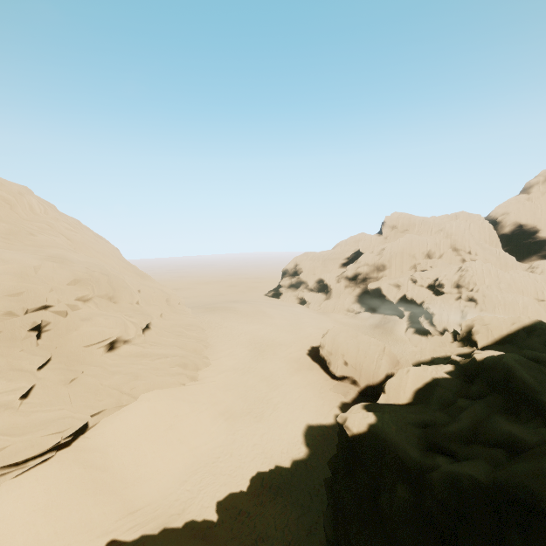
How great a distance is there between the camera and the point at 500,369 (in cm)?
926

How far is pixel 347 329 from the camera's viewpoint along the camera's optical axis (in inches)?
1486

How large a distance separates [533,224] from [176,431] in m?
94.2

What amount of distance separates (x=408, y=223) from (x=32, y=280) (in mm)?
83334

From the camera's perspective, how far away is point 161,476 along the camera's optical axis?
17935 millimetres

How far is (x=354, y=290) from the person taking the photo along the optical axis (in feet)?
241

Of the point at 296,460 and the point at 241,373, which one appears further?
the point at 241,373

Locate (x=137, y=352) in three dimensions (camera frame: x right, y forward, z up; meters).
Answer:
(-11.65, 24.17, -6.88)

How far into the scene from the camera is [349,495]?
8.82m

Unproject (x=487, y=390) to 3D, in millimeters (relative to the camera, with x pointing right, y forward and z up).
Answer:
(7312, 9449, -4025)

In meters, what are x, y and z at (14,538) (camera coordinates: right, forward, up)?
(-10.90, 11.88, -11.22)

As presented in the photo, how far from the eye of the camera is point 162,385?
22872 millimetres

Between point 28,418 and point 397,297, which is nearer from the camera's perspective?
point 28,418

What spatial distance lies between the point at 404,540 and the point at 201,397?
2057 cm

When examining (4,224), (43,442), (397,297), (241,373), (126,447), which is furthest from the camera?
(397,297)

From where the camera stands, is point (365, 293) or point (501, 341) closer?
point (501, 341)

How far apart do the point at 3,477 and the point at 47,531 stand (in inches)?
127

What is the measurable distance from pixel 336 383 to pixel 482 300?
2870 cm

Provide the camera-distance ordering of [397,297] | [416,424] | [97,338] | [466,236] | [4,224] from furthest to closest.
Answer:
1. [466,236]
2. [397,297]
3. [4,224]
4. [97,338]
5. [416,424]

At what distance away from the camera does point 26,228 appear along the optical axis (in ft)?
77.0

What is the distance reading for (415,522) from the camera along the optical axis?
284 inches

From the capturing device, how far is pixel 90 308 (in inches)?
850

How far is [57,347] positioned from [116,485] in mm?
9336
